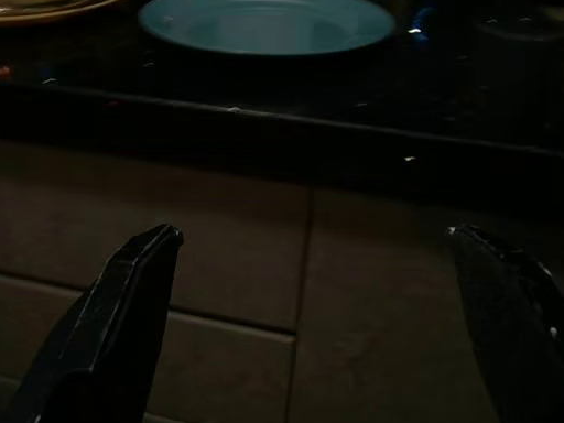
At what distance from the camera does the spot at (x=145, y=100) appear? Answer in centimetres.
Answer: 27.5 centimetres
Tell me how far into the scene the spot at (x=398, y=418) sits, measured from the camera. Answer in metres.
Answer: 0.430 metres
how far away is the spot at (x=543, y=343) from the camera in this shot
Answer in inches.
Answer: 2.8 inches
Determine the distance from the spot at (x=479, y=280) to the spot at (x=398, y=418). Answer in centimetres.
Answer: 38.7 centimetres
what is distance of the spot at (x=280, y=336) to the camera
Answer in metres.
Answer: 0.398 metres
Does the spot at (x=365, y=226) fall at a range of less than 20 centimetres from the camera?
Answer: no
